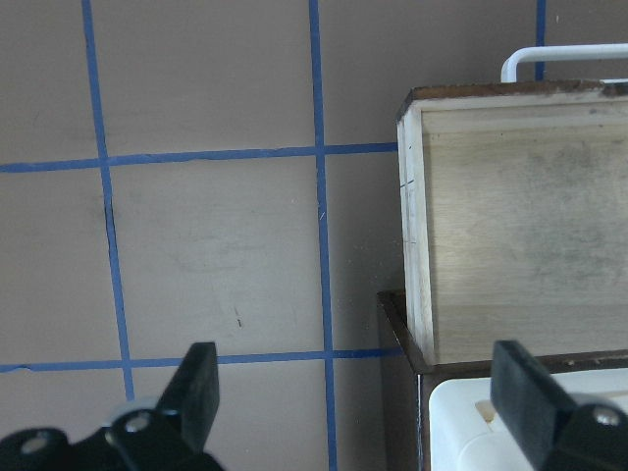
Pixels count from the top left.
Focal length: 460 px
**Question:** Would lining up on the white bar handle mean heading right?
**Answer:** yes

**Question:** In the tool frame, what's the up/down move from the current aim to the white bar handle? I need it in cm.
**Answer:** up by 13.8

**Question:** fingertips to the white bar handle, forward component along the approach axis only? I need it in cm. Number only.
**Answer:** 24.0

